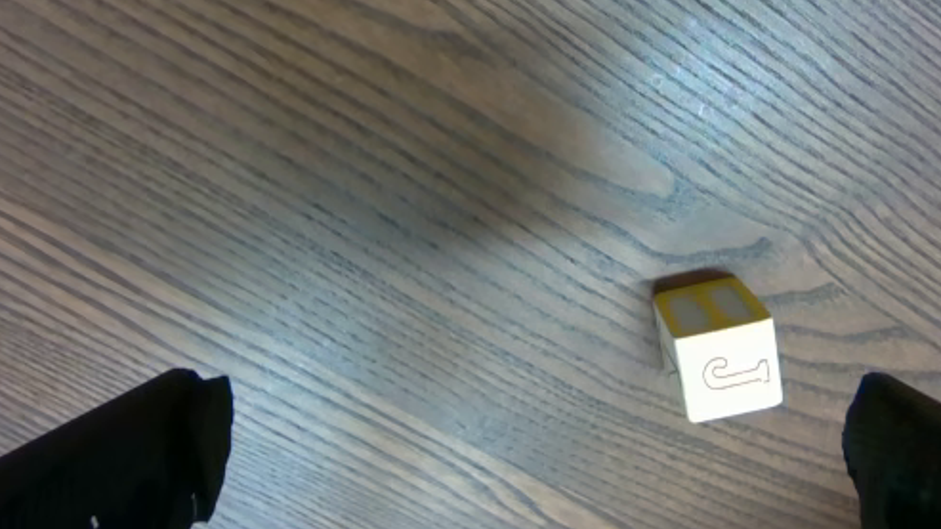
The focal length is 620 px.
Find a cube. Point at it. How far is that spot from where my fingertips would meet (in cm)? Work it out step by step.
Where the fingertips would meet: at (510, 407), depth ≈ 9.5 cm
Cube: at (714, 321), depth ≈ 18.5 cm
Ahead = object depth - fingertip depth = 18.5 - 9.5 = 9.0 cm
Right of the fingertips ≈ 6.0 cm
Down from the fingertips ≈ 0.6 cm
Total distance = sqrt(ahead^2 + right^2 + down^2) = sqrt(9.0^2 + 6.0^2 + 0.6^2) = 10.8 cm
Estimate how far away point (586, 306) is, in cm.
21.0
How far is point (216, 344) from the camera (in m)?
0.212
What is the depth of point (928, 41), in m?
0.187
